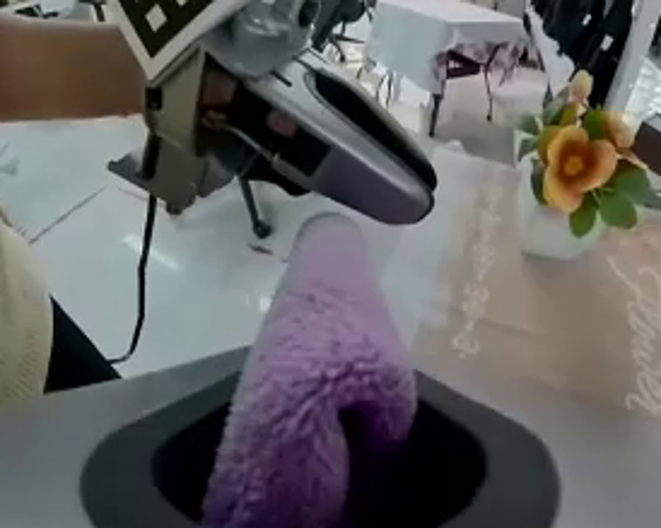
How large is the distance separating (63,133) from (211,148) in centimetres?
233.3

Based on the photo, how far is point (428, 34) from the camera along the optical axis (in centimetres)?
152.1

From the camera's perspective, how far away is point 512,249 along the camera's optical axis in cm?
31.9

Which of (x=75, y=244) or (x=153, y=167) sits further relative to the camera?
(x=75, y=244)

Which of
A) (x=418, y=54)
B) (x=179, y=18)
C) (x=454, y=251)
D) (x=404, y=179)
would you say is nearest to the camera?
(x=179, y=18)

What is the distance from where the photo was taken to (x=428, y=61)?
5.197 feet

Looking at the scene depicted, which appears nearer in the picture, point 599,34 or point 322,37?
point 599,34

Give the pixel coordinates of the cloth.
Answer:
(295, 442)

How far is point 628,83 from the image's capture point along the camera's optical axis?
53.4 cm

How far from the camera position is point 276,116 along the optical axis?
15.3cm

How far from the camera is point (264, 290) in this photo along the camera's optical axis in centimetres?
125.5

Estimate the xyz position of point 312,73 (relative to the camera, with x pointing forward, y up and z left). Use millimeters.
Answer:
(184, 106, 11)

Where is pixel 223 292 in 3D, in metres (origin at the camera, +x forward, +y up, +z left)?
(1.241, -0.106, 0.365)

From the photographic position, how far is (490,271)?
0.304 m

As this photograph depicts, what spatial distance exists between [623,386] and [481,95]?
242.1 centimetres

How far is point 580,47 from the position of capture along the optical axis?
634mm

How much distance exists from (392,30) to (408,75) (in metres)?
0.293

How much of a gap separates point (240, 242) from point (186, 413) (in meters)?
1.349
